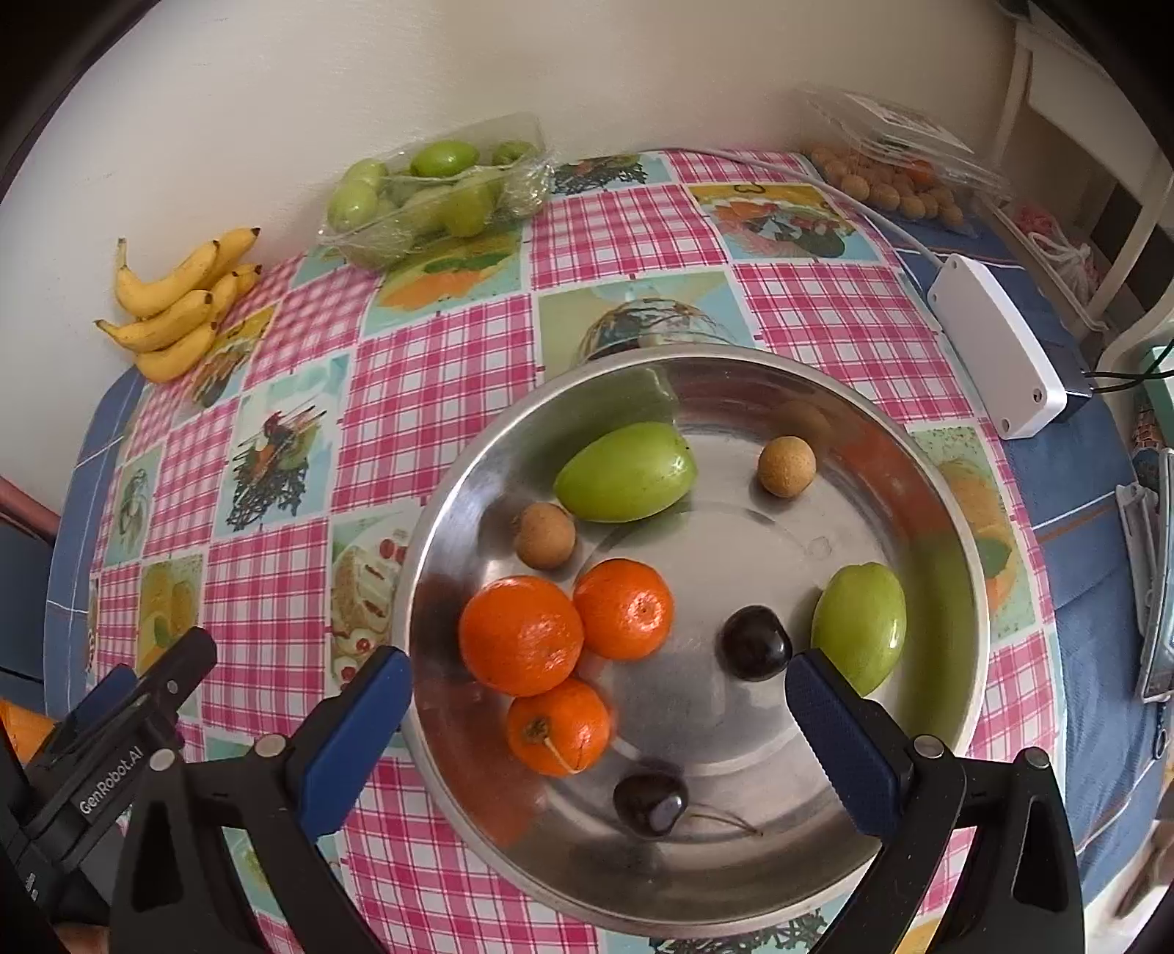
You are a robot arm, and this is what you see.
Operator: Looking at the picture, is the dark cherry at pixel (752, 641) down or up from the green fruit at pixel (637, 468)? Just say which.
Robot: down
Operator: Fingers open to 6 cm. Is the green fruit at pixel (637, 468) narrow enough for them? Return a boolean.
Robot: true
